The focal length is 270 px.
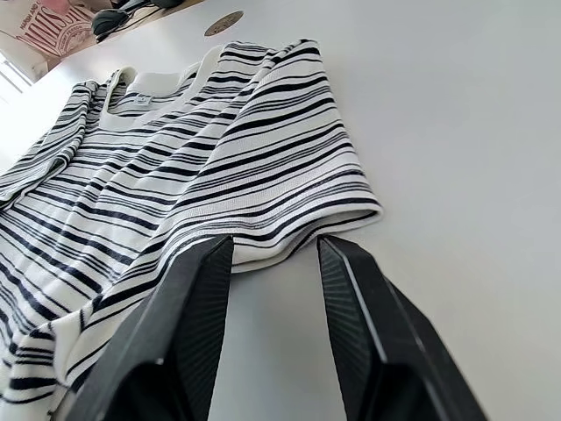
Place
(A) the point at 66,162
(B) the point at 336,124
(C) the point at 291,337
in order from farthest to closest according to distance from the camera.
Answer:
(A) the point at 66,162 → (B) the point at 336,124 → (C) the point at 291,337

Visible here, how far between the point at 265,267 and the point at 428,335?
6.3cm

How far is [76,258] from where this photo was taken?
0.143 m

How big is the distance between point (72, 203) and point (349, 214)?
0.189m

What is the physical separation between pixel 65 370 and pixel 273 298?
8.0cm

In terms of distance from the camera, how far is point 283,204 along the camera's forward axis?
0.363 feet

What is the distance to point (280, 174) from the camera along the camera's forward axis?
121mm

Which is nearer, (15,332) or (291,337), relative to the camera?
(291,337)

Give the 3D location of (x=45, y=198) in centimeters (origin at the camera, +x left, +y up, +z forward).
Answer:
(18.6, 2.1, 21.0)

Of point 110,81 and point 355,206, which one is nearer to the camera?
point 355,206

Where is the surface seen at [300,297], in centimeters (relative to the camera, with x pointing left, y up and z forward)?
(-0.7, -2.6, 9.4)

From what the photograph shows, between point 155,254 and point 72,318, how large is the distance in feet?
0.119

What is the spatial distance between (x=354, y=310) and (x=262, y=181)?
0.077 m

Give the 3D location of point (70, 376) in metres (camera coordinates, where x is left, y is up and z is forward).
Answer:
(0.076, -0.055, 0.096)

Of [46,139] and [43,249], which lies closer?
[43,249]

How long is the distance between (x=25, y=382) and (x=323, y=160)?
148mm

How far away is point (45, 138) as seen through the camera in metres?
0.276

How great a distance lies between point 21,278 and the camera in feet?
0.515

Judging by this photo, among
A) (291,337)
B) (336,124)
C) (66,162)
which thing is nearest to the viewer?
(291,337)

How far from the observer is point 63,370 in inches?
3.78

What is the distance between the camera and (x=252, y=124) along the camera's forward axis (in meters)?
0.136

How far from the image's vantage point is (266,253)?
10.2 centimetres

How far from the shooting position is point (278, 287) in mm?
100
